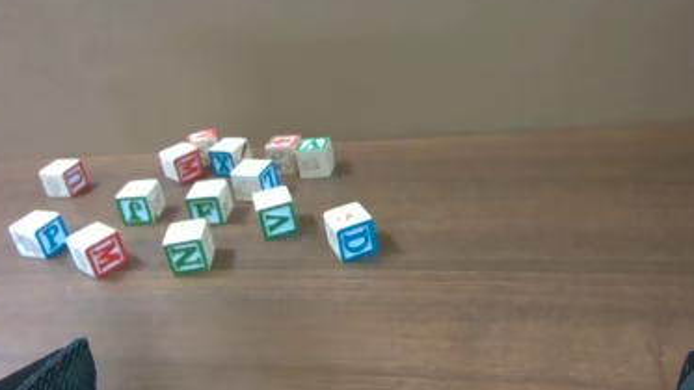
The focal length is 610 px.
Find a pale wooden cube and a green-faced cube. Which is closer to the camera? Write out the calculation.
Pale wooden cube: at (95, 244), depth ≈ 47.4 cm
Green-faced cube: at (140, 195), depth ≈ 54.4 cm
Depths: 47.4 < 54.4
Closer to the camera: pale wooden cube
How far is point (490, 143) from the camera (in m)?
0.610
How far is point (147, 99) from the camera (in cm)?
69.1
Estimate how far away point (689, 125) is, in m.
0.591
